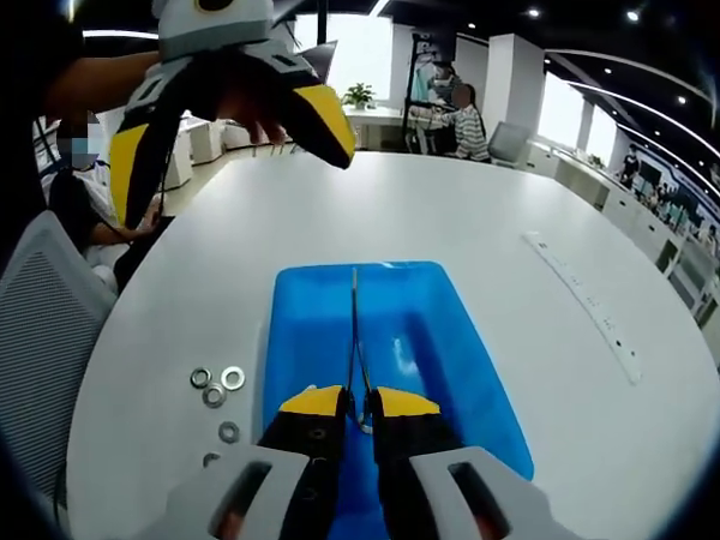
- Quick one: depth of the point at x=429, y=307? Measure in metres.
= 0.194
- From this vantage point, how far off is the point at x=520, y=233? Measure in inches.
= 13.9
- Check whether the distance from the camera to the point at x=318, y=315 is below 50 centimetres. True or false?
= True.
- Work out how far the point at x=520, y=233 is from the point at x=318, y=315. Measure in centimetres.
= 34.7
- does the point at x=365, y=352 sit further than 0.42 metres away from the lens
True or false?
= False.
